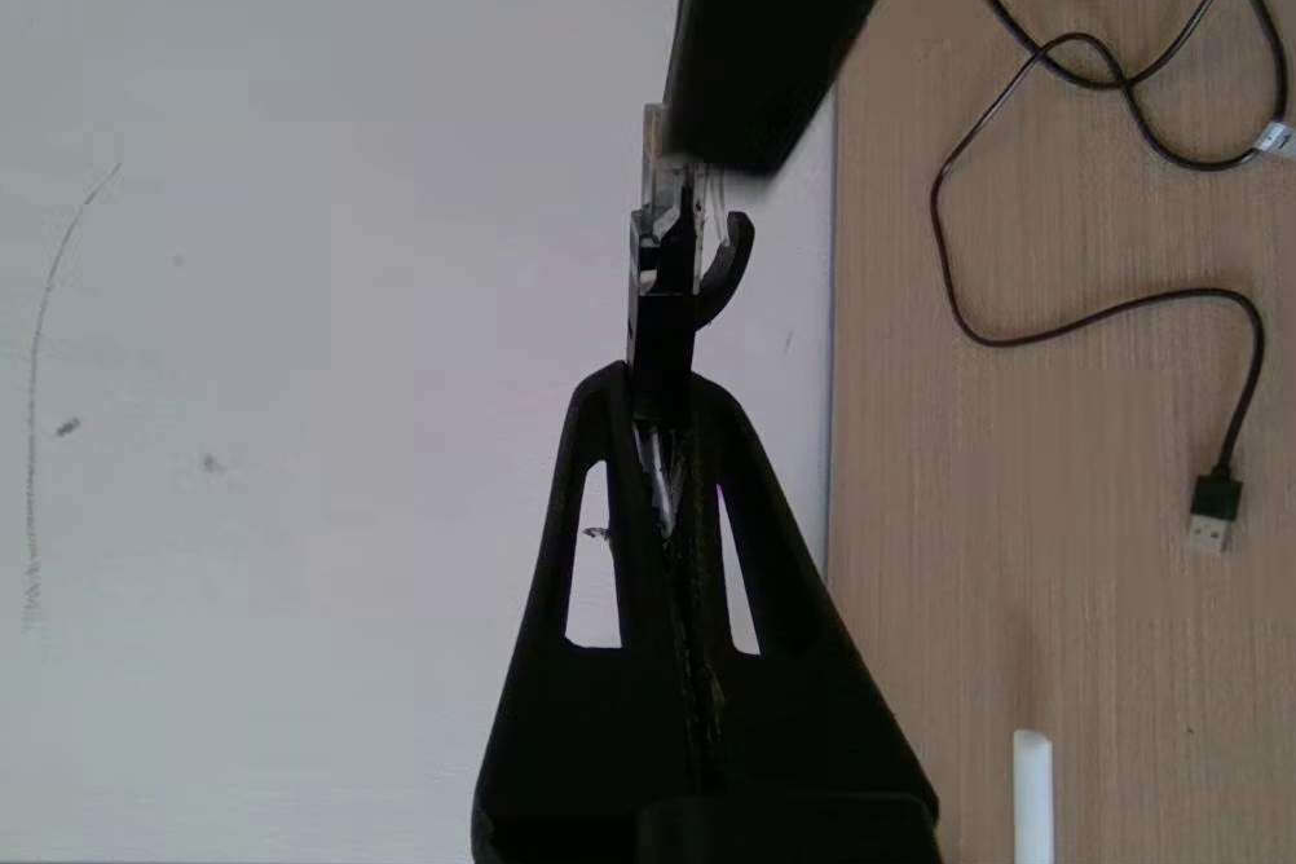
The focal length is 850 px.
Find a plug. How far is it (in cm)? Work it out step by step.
Position in the image: (1215, 507)
Endpoints: (1203, 550), (1224, 468)
Apparent size = sqrt((1224 - 1203)^2 + (550 - 468)^2) = 85 px
Real size: about 3.4 cm
Depth = focal length * real size / apparent size = 850 * 3.4 / 85 = 34.0 cm
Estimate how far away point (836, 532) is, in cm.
49.7
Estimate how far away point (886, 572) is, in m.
0.465
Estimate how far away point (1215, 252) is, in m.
0.348
